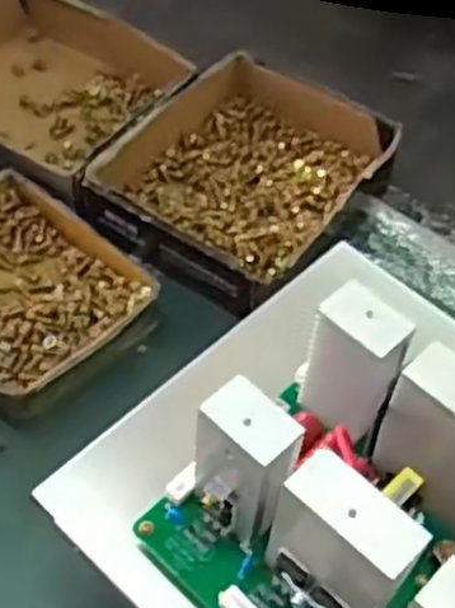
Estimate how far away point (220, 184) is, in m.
0.673
